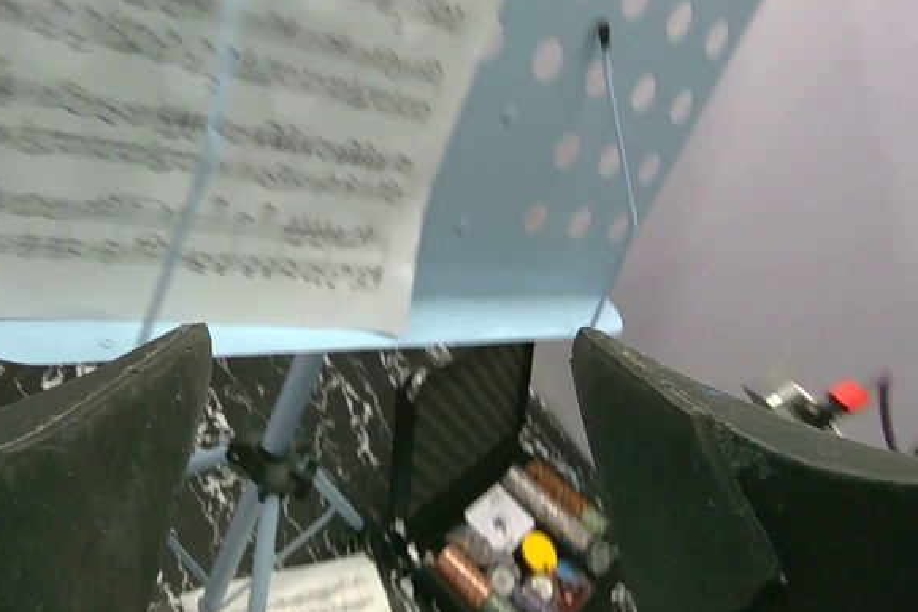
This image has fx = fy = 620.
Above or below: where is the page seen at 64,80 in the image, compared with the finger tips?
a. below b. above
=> b.
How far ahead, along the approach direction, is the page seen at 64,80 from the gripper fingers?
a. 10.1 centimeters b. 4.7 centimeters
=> a.
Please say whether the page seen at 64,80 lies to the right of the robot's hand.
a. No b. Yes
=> a.
